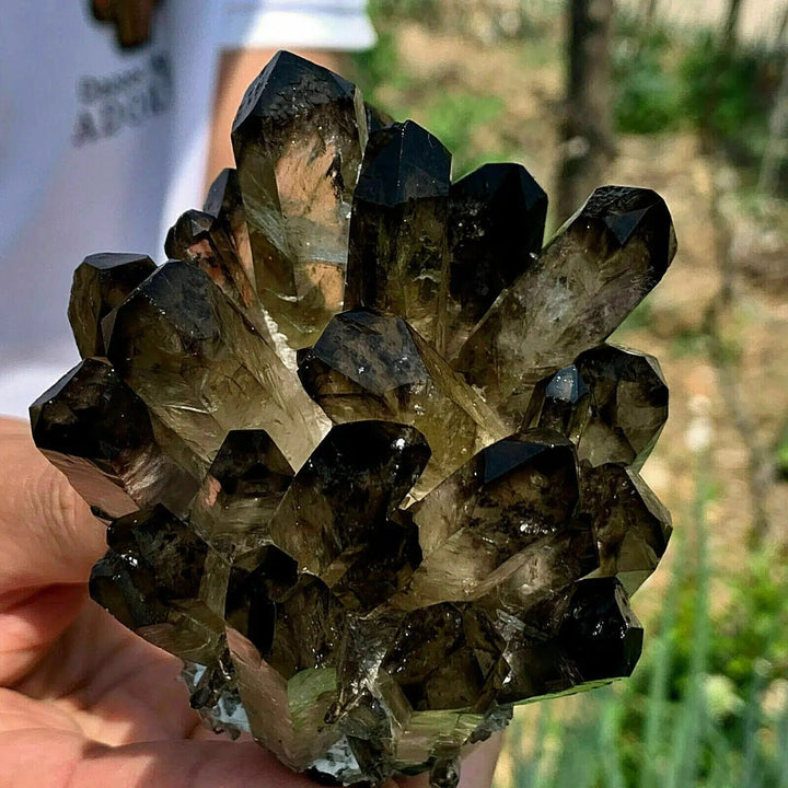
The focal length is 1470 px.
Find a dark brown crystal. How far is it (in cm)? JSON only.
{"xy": [571, 293], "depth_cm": 20.6}
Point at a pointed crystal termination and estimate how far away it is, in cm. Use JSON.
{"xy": [300, 187], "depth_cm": 21.3}
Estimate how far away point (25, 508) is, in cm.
24.6
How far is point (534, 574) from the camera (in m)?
0.20
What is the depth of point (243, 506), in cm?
19.5
